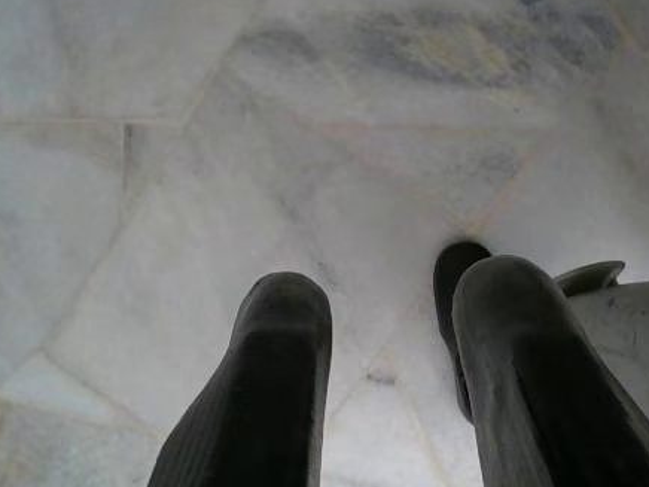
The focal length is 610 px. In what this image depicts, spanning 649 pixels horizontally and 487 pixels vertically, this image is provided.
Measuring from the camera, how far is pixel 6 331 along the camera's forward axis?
0.709m

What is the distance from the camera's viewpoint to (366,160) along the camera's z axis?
0.643 meters

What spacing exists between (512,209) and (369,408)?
0.862ft

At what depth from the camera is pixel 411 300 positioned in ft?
2.108

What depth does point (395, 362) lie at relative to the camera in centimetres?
64.7

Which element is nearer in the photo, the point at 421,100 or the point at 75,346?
the point at 421,100

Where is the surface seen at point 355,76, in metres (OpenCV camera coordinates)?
(0.032, -0.174, 0.641)

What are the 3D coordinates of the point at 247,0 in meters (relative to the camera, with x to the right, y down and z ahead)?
(-0.080, -0.255, 0.651)

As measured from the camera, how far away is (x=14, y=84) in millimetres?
692

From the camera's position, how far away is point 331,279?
2.142 ft

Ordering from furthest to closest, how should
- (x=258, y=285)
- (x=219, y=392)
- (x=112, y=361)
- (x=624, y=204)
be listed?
(x=112, y=361) → (x=624, y=204) → (x=258, y=285) → (x=219, y=392)

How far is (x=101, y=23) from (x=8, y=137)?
0.166 metres

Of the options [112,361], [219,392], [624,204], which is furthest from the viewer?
[112,361]

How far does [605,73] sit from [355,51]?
25.7 centimetres

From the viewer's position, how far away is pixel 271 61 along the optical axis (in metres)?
0.651

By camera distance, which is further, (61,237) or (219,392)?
(61,237)

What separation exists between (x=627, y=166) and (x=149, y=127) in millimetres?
507

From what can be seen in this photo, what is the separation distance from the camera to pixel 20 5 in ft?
2.254

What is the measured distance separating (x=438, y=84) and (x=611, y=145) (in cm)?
18.8

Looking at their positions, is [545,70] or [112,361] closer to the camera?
[545,70]

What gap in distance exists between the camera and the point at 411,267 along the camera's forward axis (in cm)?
64.1

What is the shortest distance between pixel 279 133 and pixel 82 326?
0.313 metres

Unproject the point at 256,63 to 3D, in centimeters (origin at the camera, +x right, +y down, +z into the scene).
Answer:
(-7.1, -19.0, 65.3)
